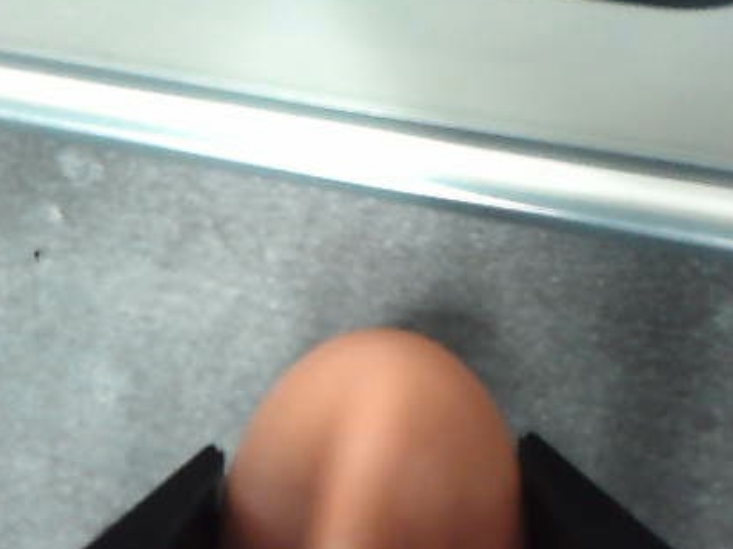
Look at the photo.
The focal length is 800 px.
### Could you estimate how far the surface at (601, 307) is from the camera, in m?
Approximately 0.140m

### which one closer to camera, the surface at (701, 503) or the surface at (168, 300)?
The surface at (701, 503)

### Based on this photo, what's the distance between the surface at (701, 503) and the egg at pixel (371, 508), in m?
Approximately 0.067m

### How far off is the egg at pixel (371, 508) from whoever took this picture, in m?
Approximately 0.091m

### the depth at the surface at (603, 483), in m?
Approximately 0.132m

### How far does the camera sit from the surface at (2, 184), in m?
Approximately 0.162m

